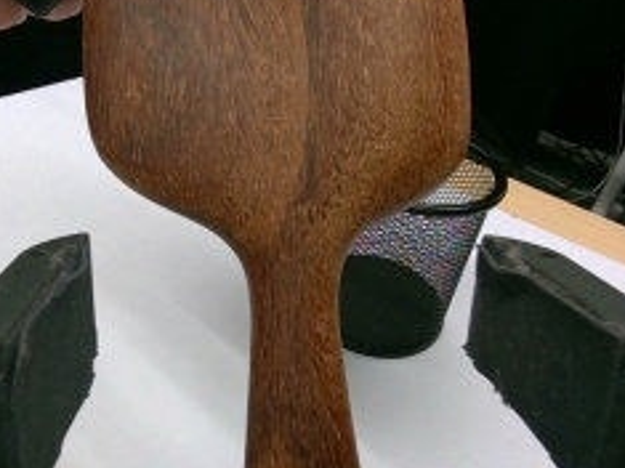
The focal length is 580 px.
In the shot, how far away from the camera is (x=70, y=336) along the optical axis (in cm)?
9.8

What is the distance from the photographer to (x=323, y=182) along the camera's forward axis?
3.50 inches

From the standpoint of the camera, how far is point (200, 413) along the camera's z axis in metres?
0.26

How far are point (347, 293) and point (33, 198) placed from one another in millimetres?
229

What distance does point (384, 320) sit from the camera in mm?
299

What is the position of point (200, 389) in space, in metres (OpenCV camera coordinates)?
(-0.054, 0.075, 0.274)

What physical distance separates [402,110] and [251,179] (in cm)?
2.6

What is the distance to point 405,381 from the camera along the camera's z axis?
0.30 meters

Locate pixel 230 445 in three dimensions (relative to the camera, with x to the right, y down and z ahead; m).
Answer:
(-0.037, 0.094, 0.253)

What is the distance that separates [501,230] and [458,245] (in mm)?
167

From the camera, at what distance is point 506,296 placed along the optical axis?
0.11 metres

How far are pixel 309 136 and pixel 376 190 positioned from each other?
13mm

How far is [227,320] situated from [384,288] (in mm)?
88

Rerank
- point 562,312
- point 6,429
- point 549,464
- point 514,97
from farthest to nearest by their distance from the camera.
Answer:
point 514,97
point 549,464
point 562,312
point 6,429

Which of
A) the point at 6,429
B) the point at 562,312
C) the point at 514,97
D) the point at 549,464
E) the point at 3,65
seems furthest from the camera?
the point at 514,97

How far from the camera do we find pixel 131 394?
10.37 inches

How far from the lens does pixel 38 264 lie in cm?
9.9

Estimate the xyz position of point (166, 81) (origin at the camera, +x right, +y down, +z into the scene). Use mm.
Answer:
(-23, -24, 89)

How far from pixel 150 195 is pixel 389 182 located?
0.04 metres

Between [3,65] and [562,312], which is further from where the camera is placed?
[3,65]

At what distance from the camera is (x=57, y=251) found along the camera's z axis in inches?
4.14

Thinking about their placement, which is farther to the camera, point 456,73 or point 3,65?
point 3,65
